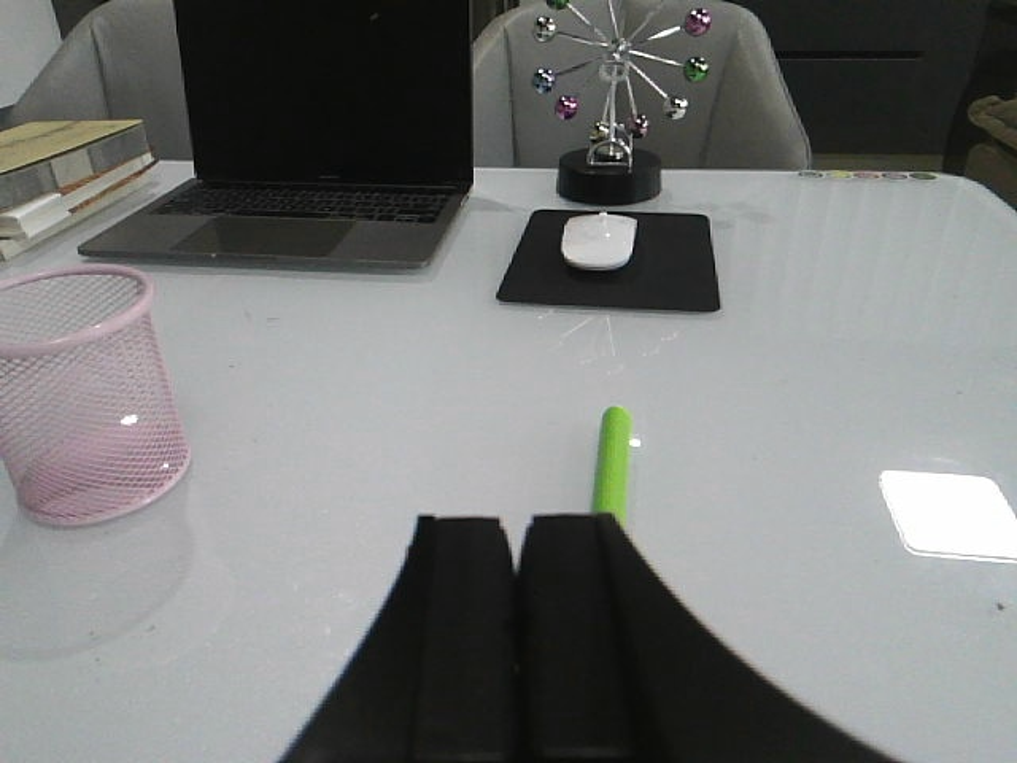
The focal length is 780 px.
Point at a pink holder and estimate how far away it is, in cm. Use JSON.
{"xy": [92, 445], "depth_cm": 36.0}
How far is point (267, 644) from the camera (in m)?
0.311
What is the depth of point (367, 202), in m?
0.753
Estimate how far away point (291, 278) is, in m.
0.622
